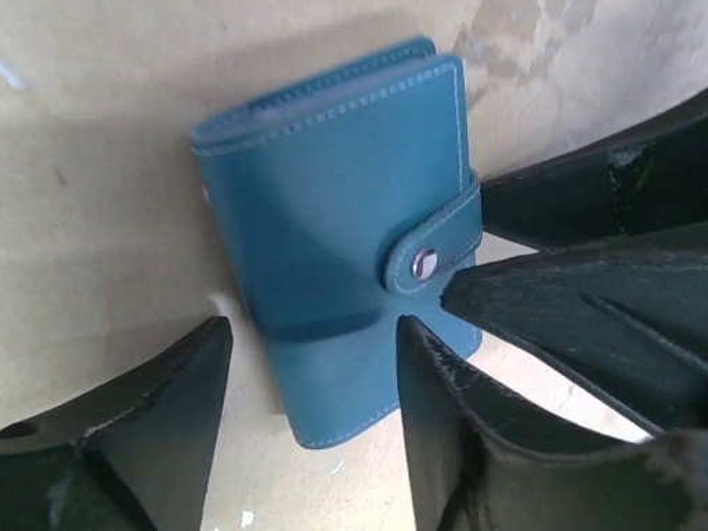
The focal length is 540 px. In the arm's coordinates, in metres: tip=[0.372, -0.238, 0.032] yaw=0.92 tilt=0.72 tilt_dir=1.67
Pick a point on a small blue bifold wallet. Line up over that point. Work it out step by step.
Small blue bifold wallet: at (342, 184)
Where the gripper would land: (311, 327)
Offset right in the image ≈ 0.006 m
Offset up in the image ≈ 0.041 m
Image right, in the arm's axes = (cos(yaw), sin(yaw)) = (cos(0.92), sin(0.92)) = (0.606, 0.796)
Image up, in the arm's axes = (-sin(yaw), cos(yaw)) = (-0.796, 0.606)
Move = offset right × image right + offset up × image up = 0.006 × (0.606, 0.796) + 0.041 × (-0.796, 0.606) = (-0.029, 0.030) m
New position = tip + move = (0.372, -0.238) + (-0.029, 0.030) = (0.343, -0.208) m
Length of the move = √((-0.029)² + 0.030²) = 0.042 m
Lined up to begin with (within 0.02 m)? 0.042 ≥ 0.02, so no
